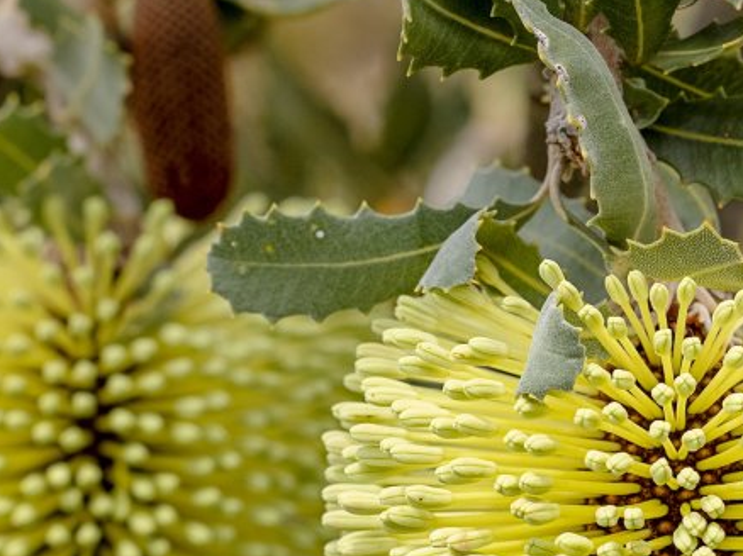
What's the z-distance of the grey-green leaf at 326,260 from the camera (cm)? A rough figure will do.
28
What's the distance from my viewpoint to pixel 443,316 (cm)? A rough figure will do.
27
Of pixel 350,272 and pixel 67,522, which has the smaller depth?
pixel 350,272
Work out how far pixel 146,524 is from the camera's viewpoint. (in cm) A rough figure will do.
32
